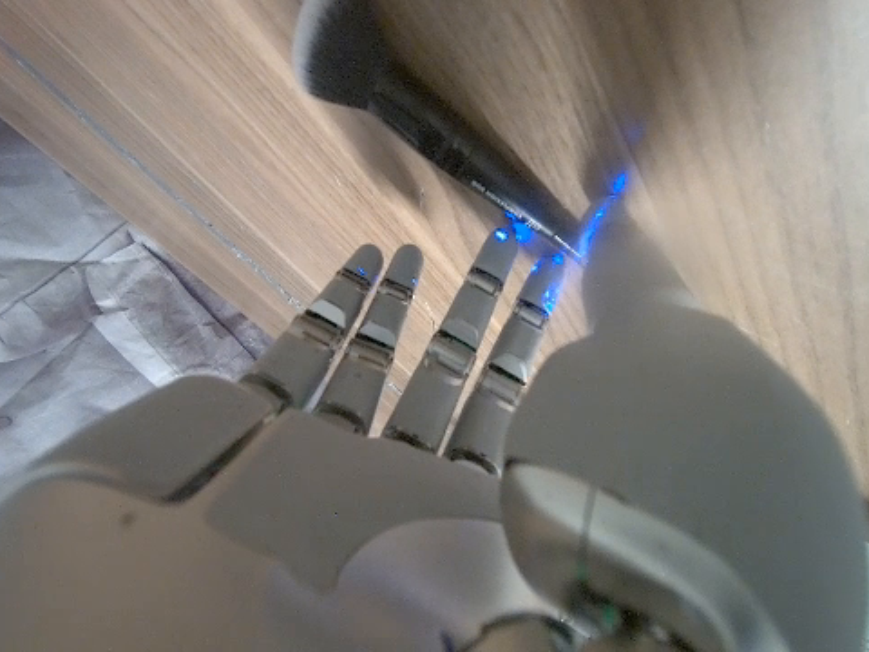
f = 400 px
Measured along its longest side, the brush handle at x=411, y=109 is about 8.3 cm.
